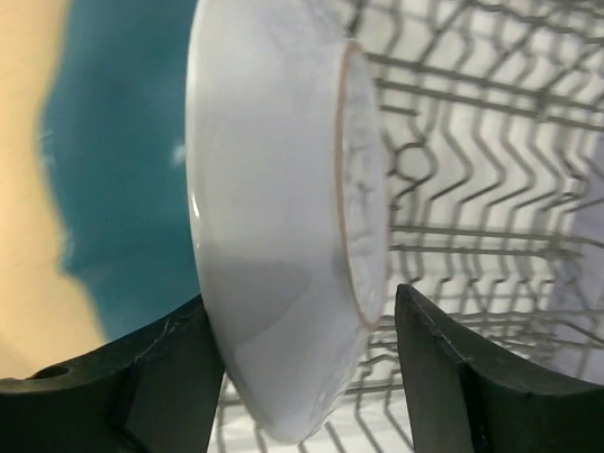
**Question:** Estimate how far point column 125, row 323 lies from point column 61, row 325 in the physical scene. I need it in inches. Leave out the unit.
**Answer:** 0.8

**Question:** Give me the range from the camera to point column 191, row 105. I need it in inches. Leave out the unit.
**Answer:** 4.6

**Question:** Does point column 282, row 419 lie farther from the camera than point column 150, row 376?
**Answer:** yes

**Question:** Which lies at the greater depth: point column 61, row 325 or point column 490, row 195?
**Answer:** point column 490, row 195

